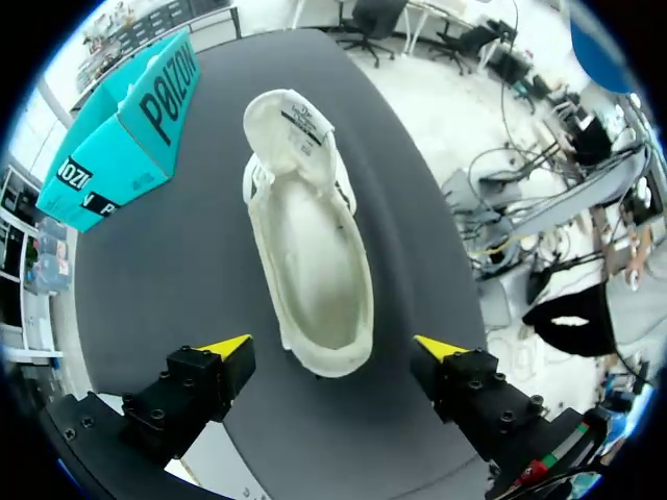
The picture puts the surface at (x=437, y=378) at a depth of 7.5 centimetres.
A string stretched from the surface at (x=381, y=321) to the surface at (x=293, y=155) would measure 19.1 centimetres.
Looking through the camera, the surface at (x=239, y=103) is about 30.4 centimetres away.
